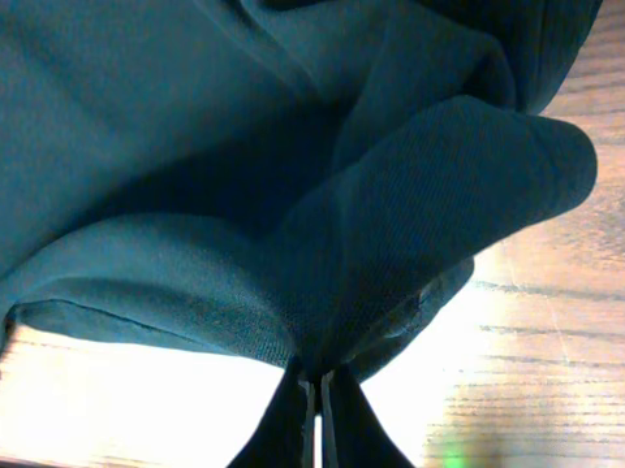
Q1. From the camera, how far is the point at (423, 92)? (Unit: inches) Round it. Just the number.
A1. 6

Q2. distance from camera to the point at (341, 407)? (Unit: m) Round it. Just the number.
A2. 0.07

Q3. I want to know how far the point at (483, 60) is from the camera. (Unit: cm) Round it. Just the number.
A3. 15

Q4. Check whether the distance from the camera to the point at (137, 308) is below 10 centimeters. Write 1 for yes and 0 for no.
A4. 0

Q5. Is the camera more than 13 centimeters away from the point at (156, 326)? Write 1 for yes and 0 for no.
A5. 1

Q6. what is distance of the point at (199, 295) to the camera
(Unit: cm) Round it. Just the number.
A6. 21

